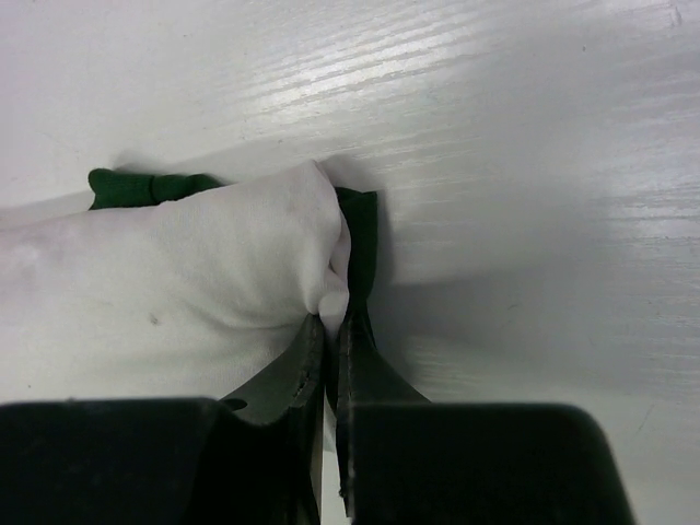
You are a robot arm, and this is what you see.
How far away from the viewer does pixel (175, 222) sit? Give it in inches. Number only. 5.9
Estimate the distance from the camera to pixel (329, 153). Give it in inches. Number only. 5.4
What's the depth to pixel (587, 211)? Give it in inches. Number only. 4.5
In this picture, how far from the camera is pixel (677, 424)? Give it in inches. Number only. 5.0
depth of pixel (583, 291)
Give it in inches. Number only. 4.8
Range to pixel (372, 266)? Give it in inches. Number only. 5.4
Is pixel (101, 337) less than 10 in away from where the picture was taken? (Y/N) Y
